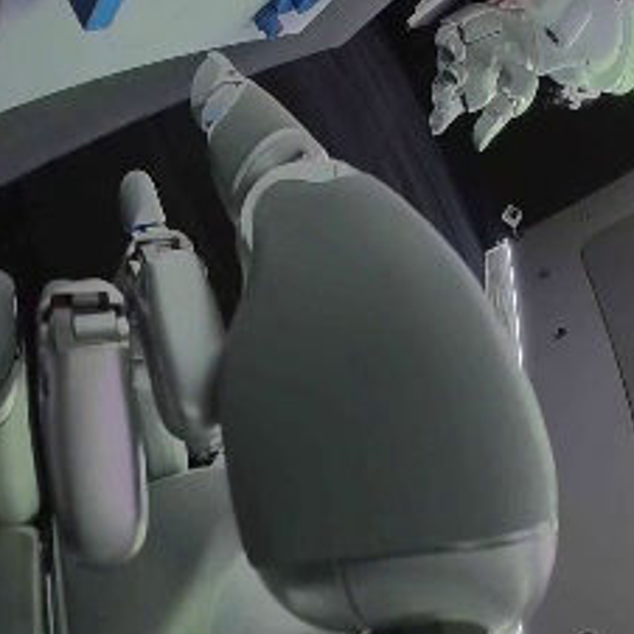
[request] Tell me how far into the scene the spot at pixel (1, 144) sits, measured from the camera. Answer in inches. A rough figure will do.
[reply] About 6 in.
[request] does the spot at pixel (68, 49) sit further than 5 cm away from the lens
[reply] yes
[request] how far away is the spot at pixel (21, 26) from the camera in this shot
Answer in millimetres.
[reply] Its depth is about 95 mm.
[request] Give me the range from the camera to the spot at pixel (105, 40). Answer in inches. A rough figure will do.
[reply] Depth: 6 in.
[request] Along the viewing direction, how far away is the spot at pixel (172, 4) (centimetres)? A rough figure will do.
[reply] About 17 cm.
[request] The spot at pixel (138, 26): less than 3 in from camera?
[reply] no
